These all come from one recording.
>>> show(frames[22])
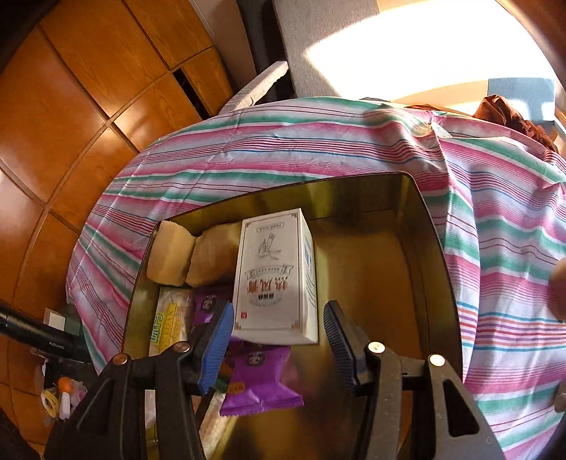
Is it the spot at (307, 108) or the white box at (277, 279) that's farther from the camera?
spot at (307, 108)
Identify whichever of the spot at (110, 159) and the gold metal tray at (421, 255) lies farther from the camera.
spot at (110, 159)
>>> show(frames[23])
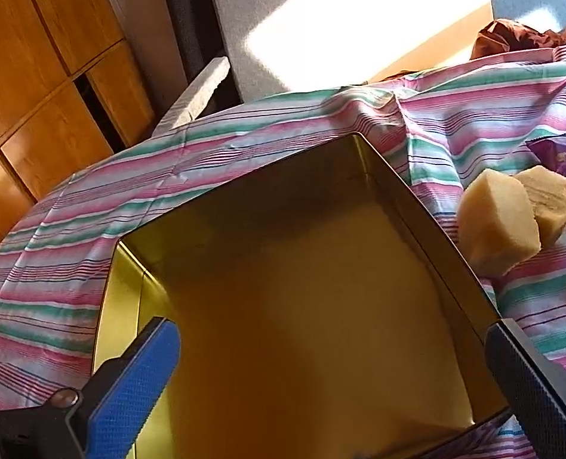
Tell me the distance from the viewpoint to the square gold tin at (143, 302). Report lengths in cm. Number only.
35.6
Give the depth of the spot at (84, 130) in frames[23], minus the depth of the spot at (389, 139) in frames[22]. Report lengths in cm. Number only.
81.5
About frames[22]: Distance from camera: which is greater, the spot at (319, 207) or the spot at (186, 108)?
spot at (186, 108)
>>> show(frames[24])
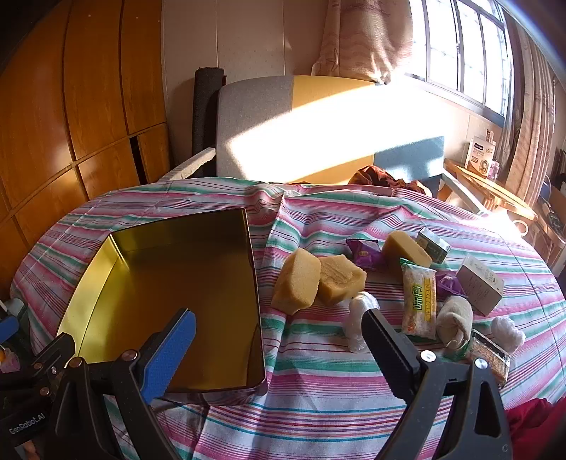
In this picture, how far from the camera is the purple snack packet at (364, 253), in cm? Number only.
29.8
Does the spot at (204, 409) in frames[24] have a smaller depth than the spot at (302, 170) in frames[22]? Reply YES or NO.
YES.
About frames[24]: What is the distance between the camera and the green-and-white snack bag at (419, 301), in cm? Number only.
21.9
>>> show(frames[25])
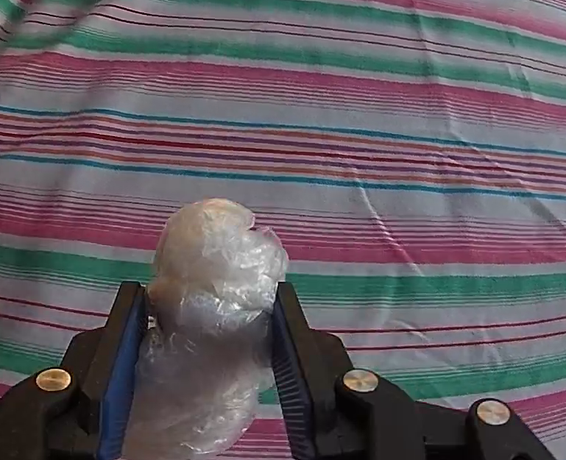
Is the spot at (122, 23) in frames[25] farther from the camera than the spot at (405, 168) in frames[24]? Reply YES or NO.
NO.
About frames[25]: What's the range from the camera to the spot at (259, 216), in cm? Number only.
20.7
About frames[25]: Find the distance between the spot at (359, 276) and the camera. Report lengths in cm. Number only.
20.4
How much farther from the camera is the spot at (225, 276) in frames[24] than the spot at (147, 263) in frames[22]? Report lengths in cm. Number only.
10.9
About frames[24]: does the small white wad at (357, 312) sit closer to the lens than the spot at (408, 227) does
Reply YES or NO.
YES.
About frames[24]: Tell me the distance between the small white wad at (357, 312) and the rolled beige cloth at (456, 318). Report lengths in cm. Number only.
13.5
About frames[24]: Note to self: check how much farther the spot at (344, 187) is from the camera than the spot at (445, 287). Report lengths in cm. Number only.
30.5
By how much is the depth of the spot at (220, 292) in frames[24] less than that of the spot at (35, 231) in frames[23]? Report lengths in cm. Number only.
32.3
